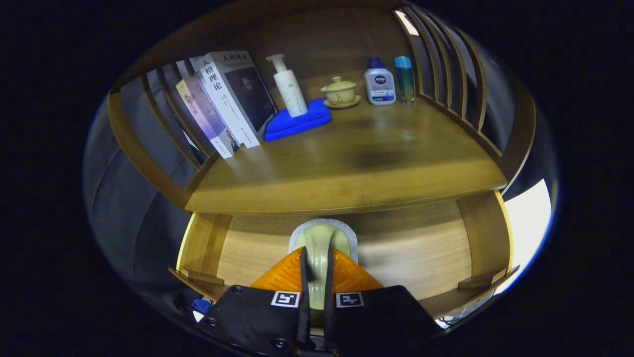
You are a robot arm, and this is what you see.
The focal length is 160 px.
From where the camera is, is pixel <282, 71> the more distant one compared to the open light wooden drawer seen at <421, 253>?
yes
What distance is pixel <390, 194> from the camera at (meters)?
It's roughly 0.155 m from the lens.
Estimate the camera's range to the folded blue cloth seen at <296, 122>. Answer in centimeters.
Roughly 28.8 cm from the viewpoint.
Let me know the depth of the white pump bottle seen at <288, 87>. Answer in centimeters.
26.5 cm.
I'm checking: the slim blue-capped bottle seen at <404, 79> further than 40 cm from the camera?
no
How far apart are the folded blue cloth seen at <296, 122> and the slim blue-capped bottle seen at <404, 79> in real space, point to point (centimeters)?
Roughly 25.5 cm.
